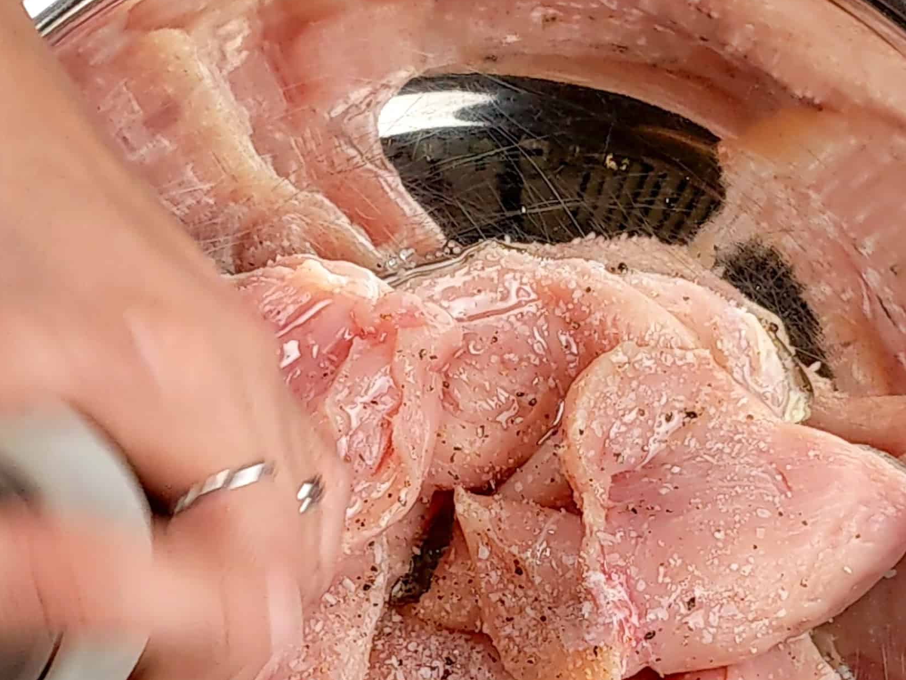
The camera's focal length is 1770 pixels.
[request] Estimate how far the butterflied chicken piece at 540,350 lies from the silver ring on finger at 224,483 in the physical scene. Use cm. Tell me briefly.
[reply] Looks like 13.3 centimeters.
[request] Tell me the actual length of the silver ring on finger at 224,483. Use cm. Tell me briefly.
[reply] My estimate is 2.0 centimeters.
[request] From the camera, how far is the silver ring on finger at 224,483 (cm)? Tell me briefly.
[reply] Roughly 31.5 centimeters from the viewpoint.
